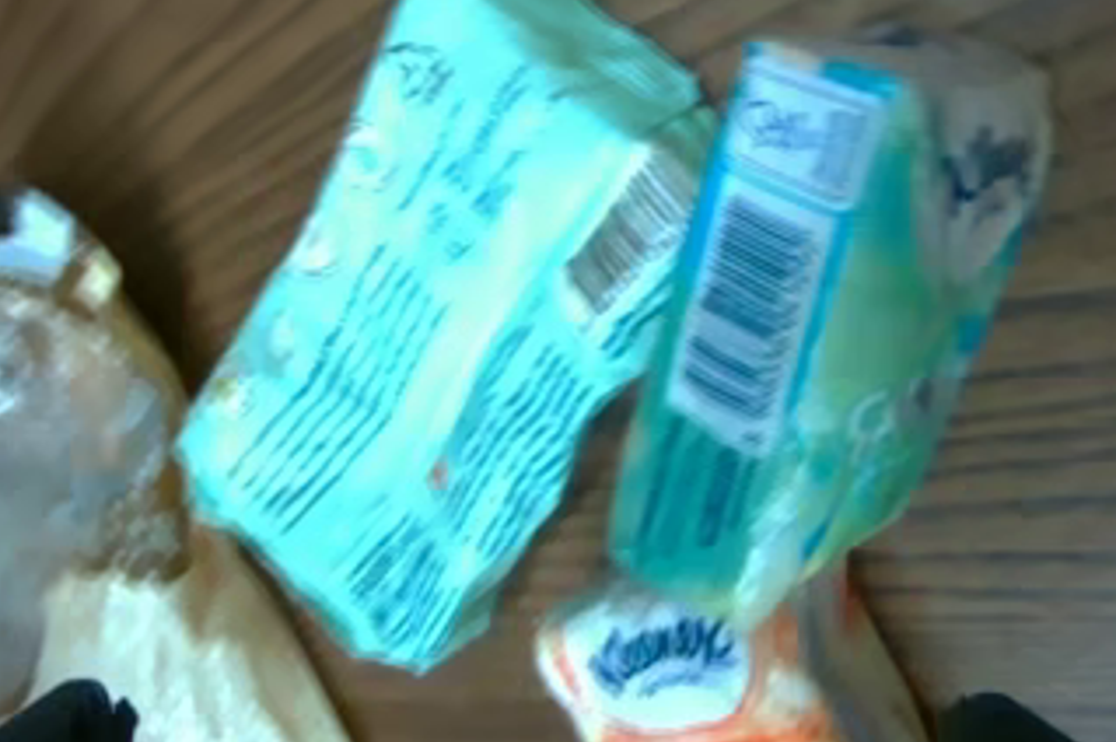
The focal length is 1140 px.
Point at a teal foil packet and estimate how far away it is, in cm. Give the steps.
Pixel: (453, 323)
Endpoints: (311, 599), (607, 15)
Size in the image = sqrt((607 - 311)**2 + (599 - 15)**2) = 655 px
True size ~ 11.7 cm
Distance from the camera = focal length * true size / size in the image = 1140 * 11.7 / 655 = 20.4 cm
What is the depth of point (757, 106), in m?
0.13
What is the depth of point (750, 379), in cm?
13.8
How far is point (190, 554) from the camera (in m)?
0.25
